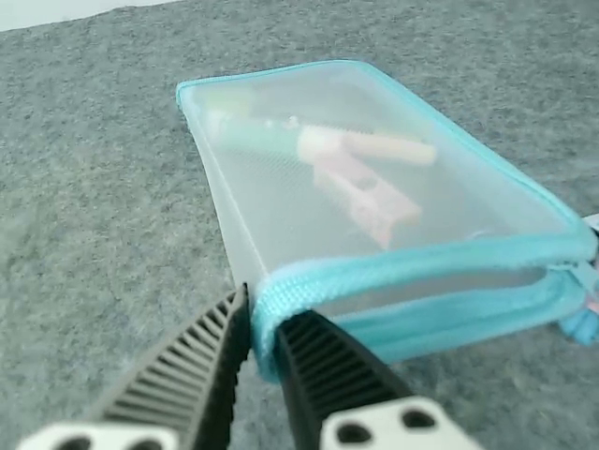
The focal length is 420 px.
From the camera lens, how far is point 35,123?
0.921 ft

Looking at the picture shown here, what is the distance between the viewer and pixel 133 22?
343mm

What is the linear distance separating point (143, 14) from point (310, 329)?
0.339 m

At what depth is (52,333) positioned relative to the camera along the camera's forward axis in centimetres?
19.5

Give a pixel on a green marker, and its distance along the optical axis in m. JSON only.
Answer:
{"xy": [255, 141], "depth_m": 0.223}

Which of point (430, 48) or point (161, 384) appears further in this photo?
point (430, 48)

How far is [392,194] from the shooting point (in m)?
0.196

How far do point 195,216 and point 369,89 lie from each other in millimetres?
122

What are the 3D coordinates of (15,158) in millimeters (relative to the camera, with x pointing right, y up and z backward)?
(-175, 43, -262)

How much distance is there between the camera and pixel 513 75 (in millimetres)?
249

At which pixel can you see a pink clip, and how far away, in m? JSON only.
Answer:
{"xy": [367, 195], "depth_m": 0.197}

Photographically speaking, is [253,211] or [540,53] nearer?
[253,211]

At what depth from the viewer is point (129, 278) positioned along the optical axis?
0.206 metres

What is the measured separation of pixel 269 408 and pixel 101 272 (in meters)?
0.108

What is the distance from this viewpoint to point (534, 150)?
0.696 ft

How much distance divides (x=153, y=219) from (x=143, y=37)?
0.608 ft

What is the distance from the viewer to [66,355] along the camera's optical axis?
18.9 centimetres

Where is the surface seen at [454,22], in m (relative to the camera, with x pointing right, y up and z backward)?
(0.108, 0.142, -0.294)

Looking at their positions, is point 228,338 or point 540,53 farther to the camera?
point 540,53
